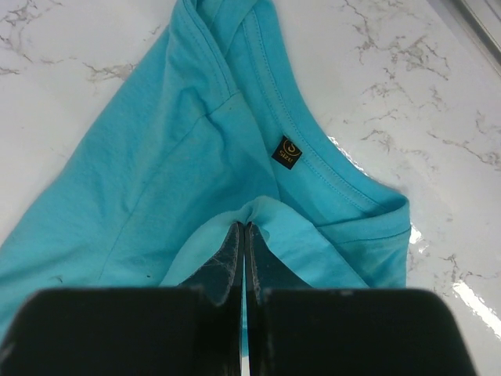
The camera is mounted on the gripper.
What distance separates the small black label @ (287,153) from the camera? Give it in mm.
201 mm
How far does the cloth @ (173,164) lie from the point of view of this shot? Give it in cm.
22 cm
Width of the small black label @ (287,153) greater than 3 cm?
nope
